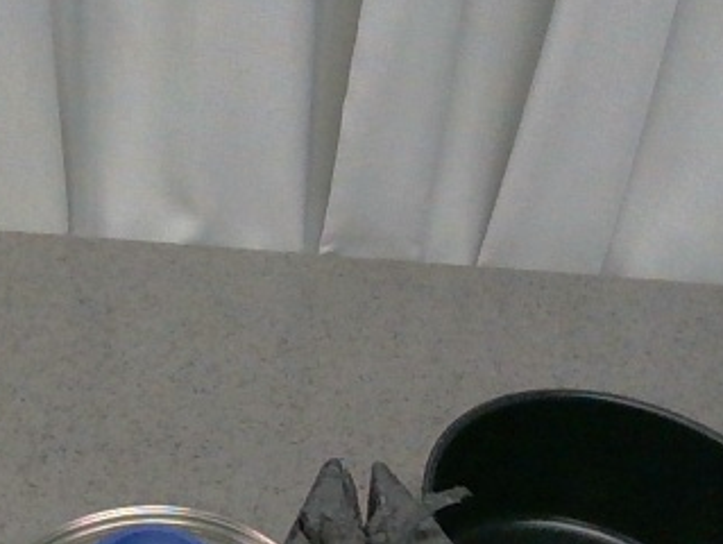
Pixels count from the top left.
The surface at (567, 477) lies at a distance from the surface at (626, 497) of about 3.0 centimetres.
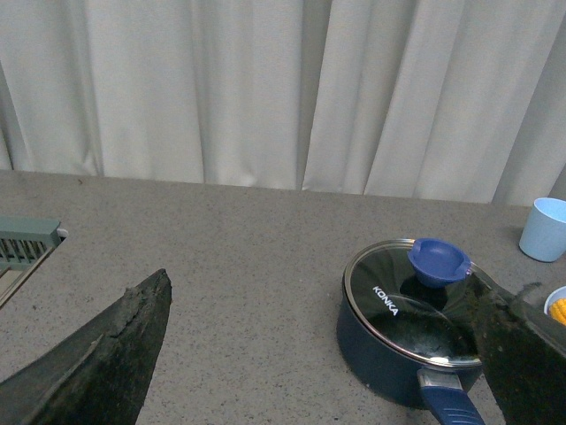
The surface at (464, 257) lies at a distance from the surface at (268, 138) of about 41.2 centimetres.
